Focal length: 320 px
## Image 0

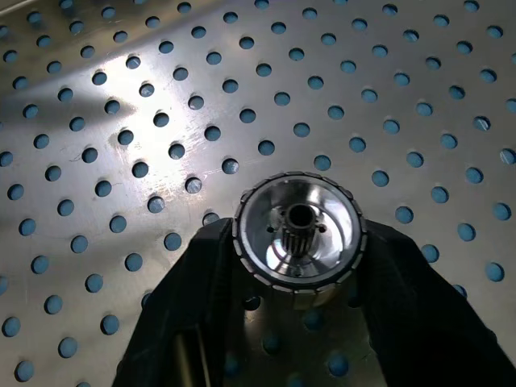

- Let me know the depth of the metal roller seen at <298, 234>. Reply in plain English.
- The depth is 8.3 centimeters.
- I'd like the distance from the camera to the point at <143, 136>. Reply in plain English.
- That's 12.6 centimeters.
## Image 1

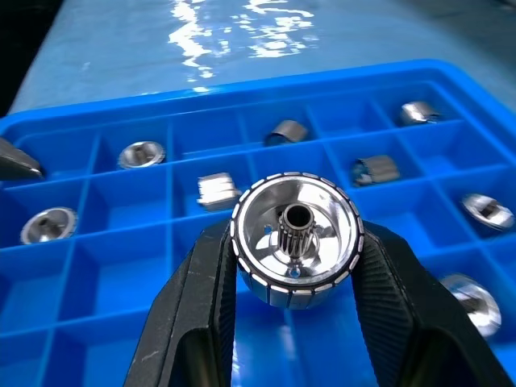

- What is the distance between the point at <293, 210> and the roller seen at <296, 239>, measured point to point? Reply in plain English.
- 0.9 centimeters or so.
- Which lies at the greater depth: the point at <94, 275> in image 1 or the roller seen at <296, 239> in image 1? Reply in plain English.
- The point at <94, 275> in image 1 is farther.
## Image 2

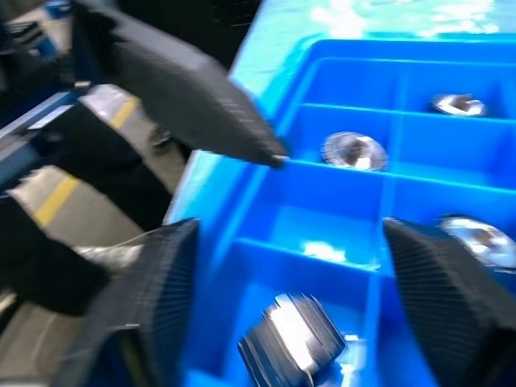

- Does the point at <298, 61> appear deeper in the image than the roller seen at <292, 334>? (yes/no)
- yes
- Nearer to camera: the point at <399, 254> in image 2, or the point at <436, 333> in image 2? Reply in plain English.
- That's the point at <436, 333> in image 2.
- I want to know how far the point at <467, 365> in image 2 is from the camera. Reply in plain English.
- 6.3 centimeters or so.
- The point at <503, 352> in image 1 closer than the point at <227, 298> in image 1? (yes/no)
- no
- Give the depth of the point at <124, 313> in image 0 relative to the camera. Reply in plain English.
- Estimated at 10.7 centimeters.
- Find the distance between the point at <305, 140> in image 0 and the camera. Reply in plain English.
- Somewhere near 12.2 centimeters.
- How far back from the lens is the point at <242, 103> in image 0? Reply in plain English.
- 12.9 centimeters from the camera.
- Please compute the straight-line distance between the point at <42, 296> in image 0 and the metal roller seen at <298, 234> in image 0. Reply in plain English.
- Approximately 9.3 centimeters.
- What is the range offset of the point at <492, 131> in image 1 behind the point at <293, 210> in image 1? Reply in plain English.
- It's 9.8 centimeters deeper.
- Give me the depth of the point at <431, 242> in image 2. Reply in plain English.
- The depth is 7.9 centimeters.
